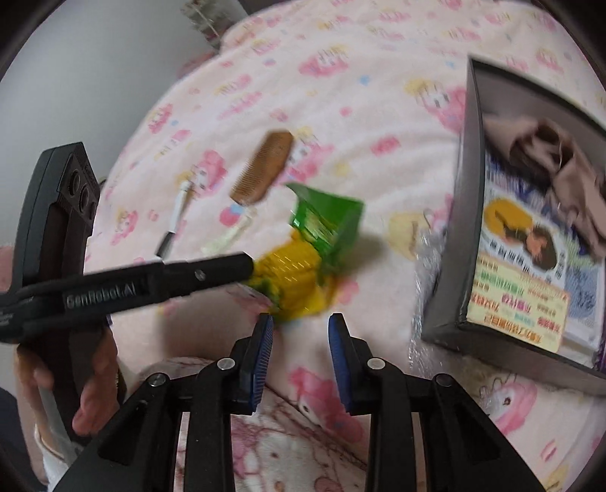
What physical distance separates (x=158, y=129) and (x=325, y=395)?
0.601 meters

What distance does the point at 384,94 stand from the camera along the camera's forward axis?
0.228m

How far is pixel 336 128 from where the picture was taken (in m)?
0.242

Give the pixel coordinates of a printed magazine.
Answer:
(523, 280)

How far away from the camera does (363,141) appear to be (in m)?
0.220

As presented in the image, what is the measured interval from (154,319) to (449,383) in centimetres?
28.7

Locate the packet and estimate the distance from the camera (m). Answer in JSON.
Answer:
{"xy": [318, 246], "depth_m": 0.164}

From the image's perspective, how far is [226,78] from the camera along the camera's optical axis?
41.4 cm

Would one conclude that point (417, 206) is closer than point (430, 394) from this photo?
No

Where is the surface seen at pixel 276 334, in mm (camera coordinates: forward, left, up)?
(183, 19, -62)

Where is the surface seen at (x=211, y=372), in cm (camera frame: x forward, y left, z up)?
(7.2, 3.1, -4.1)

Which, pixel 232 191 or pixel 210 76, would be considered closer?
pixel 232 191

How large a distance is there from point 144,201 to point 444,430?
17.98 inches

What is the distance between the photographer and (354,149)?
22.1cm

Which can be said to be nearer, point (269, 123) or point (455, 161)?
point (455, 161)

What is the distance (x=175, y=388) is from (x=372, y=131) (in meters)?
0.270

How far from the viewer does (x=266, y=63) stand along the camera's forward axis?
396 mm

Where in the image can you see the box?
[470, 197]

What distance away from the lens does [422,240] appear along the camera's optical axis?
0.544ft

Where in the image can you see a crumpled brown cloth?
(557,163)

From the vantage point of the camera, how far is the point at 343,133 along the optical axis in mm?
236
